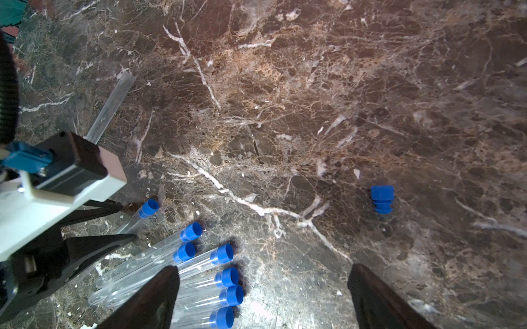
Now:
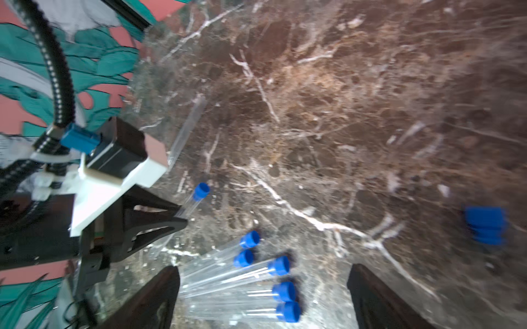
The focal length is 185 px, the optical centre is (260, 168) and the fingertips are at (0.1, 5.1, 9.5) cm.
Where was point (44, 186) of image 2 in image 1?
out of view
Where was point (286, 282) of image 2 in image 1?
[229, 268]
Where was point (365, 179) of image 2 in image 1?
[299, 166]
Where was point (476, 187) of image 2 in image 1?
[377, 170]
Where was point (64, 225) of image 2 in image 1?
out of view
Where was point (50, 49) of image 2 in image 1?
out of view
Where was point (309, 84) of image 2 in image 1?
[250, 71]
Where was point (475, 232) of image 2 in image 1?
[376, 205]
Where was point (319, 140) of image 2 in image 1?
[260, 128]
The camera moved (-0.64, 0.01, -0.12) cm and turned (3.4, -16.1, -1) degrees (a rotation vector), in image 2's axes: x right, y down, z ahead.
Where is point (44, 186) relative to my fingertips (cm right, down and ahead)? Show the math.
Match in image 1: out of view, so can't triangulate
Estimated depth: about 12.3 cm
Right of the camera = (x - centre x) * depth / focal length = (44 - 260) * 12.3 / 185 = -14.4 cm
Down from the camera = (y - centre y) * depth / focal length = (186 - 168) * 12.3 / 185 = 1.2 cm
From the fingertips = (right, down, depth) - fingertips = (-14.4, 1.2, 12.3) - (0.1, 5.1, 9.5) = (-14.5, -3.9, 2.8) cm
Between the fingers? no
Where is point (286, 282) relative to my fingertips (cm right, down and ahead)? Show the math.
Match in image 1: (229, 268)
Lens distortion: small
Without the rotation = (229, 268) rotated by (-3.4, 16.1, 1) degrees = (279, 282)
Disparity in x = 279 - 286 = -7 px, too small to triangulate
Estimated depth: about 17.6 cm
Right of the camera: about 2.4 cm
Down from the camera: about 10.1 cm
From the fingertips = (right, down, depth) - fingertips = (2.4, 10.1, 17.6) - (0.1, 5.1, 9.5) = (2.3, 5.0, 8.1) cm
Between the fingers? no
